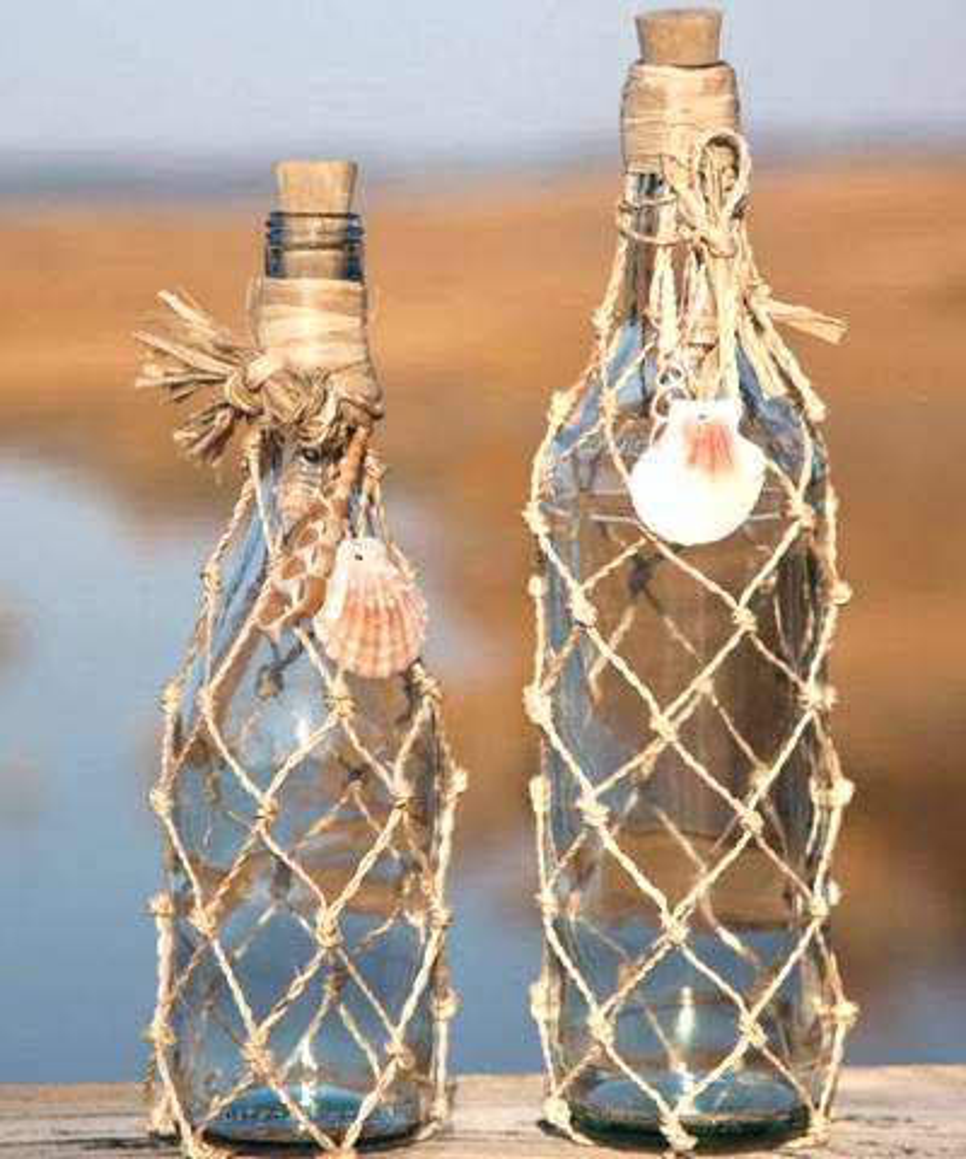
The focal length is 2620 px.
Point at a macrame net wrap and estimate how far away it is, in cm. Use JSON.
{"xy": [764, 353], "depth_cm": 72.8}
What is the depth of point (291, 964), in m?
0.722
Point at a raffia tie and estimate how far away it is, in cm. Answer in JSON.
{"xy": [266, 370], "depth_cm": 70.8}
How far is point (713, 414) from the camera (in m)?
0.710
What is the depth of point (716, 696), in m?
0.734
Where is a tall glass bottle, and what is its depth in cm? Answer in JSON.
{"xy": [684, 696], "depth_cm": 70.9}
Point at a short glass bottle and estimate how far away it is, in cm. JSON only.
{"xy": [315, 843], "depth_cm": 71.7}
